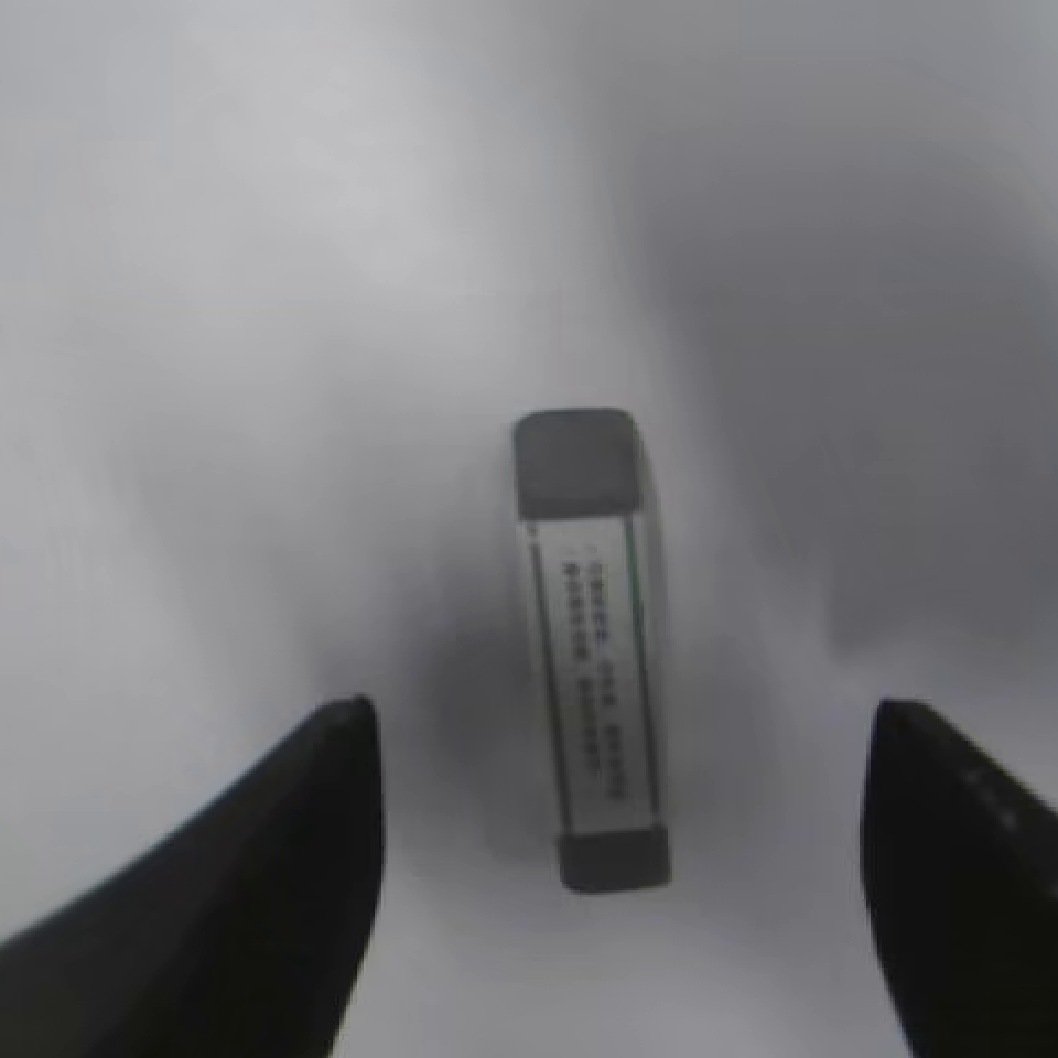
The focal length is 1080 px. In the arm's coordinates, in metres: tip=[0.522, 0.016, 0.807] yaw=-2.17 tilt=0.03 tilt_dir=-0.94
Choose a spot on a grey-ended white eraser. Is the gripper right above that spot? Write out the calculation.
Grey-ended white eraser: pixel (580, 461)
Spot straight below the gripper: (614, 681)
Gap right in the image ≈ -0.004 m
Gap up in the image ≈ 0.029 m
Image right, in the arm's axes = (cos(yaw), sin(yaw)) = (cos(-2.17), sin(-2.17)) = (-0.564, -0.826)
Image up, in the arm's axes = (-sin(yaw), cos(yaw)) = (0.826, -0.564)
Move = gap right × image right + gap up × image up = -0.004 × (-0.564, -0.826) + 0.029 × (0.826, -0.564) = (0.026, -0.013) m
Target = tip + move = (0.522, 0.016) + (0.026, -0.013) = (0.548, 0.003) m
Distance to move = √(0.026² + (-0.013)²) = 0.029 m
Lined up (within 0.02 m)? 0.029 ≥ 0.02, so no
